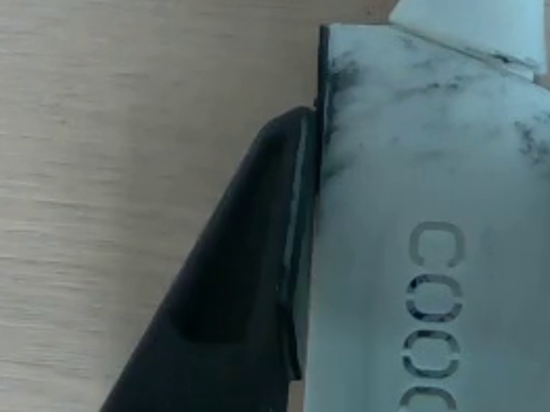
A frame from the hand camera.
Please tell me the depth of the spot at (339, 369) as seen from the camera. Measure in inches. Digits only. 4.6
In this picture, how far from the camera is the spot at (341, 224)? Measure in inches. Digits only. 4.6
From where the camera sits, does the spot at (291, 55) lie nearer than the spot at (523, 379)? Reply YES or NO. NO.
